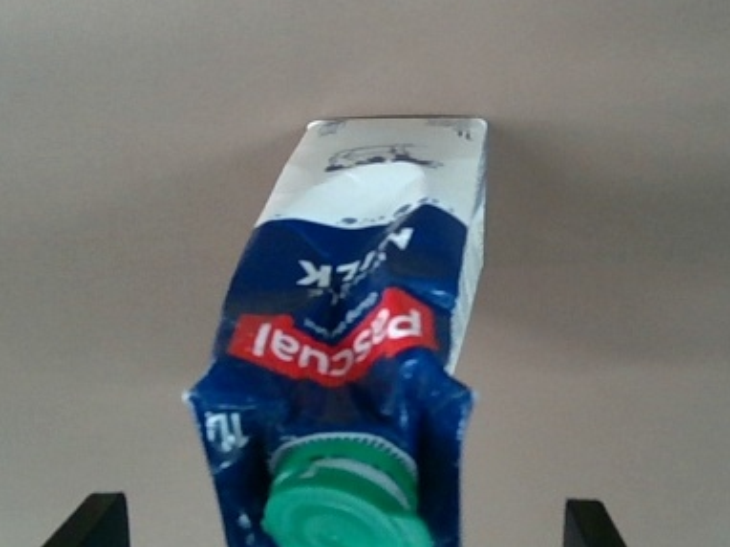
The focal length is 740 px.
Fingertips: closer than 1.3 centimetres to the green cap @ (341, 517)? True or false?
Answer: False.
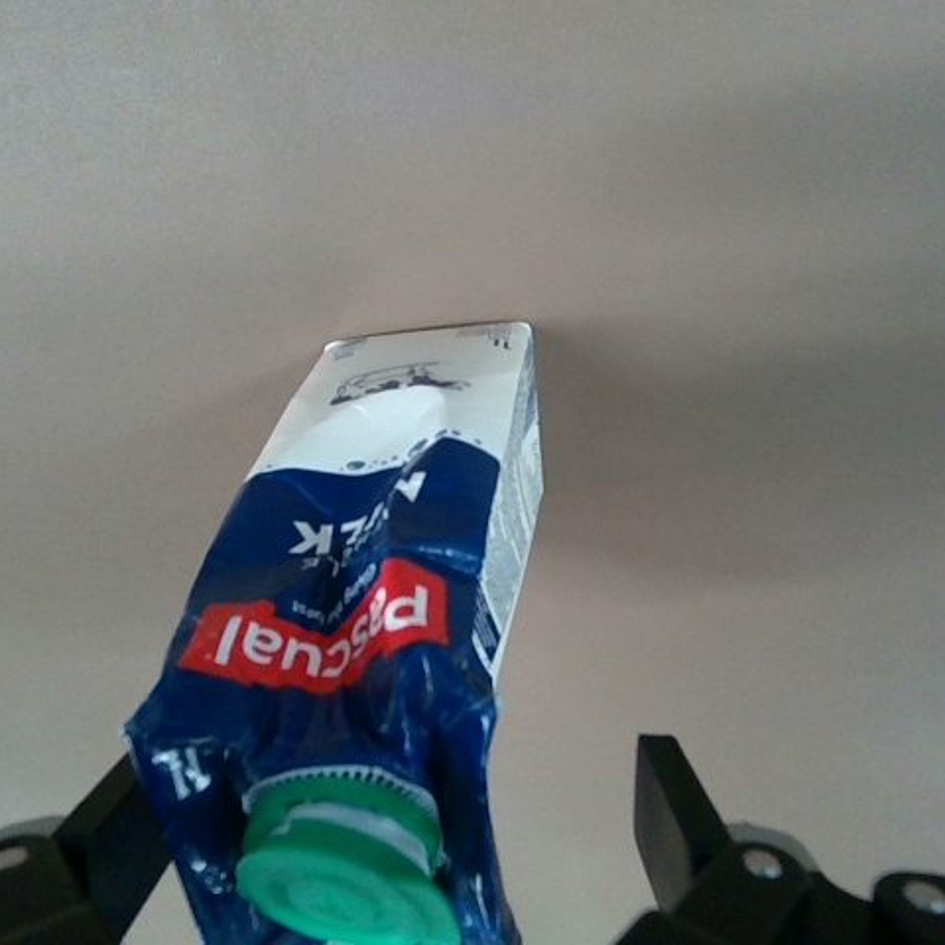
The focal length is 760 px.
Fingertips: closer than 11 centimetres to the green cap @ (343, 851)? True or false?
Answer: True.
